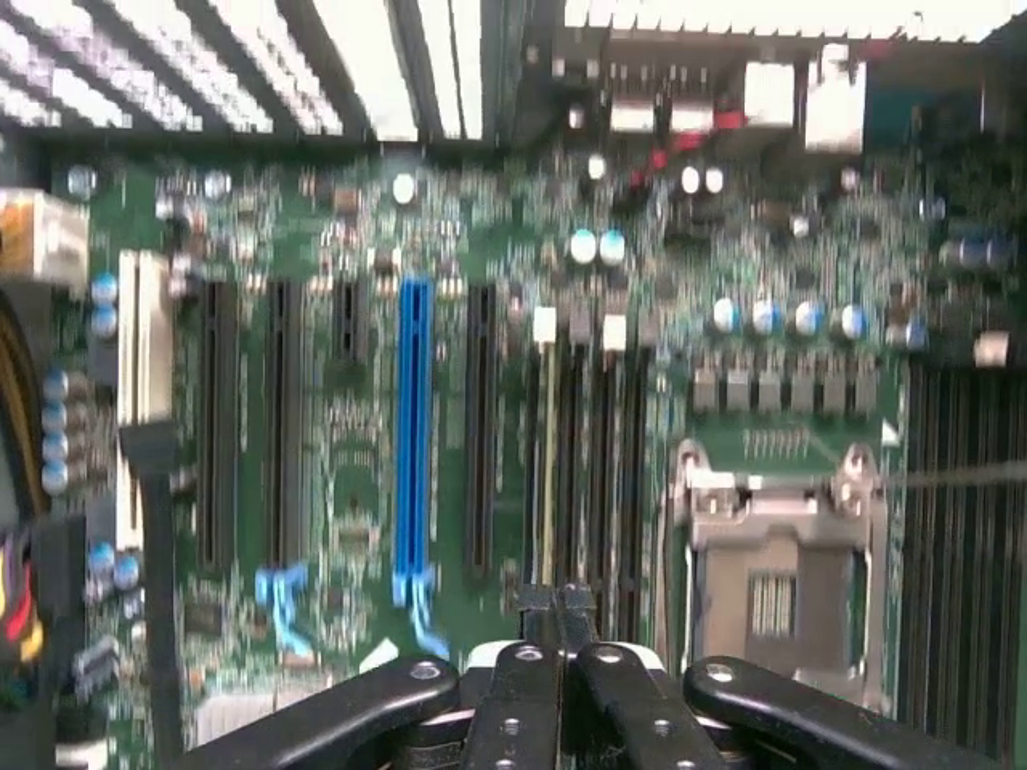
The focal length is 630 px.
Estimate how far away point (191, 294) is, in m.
0.190
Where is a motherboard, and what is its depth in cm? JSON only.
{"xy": [446, 389], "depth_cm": 20.1}
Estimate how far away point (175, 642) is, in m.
0.199
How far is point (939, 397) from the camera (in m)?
0.204
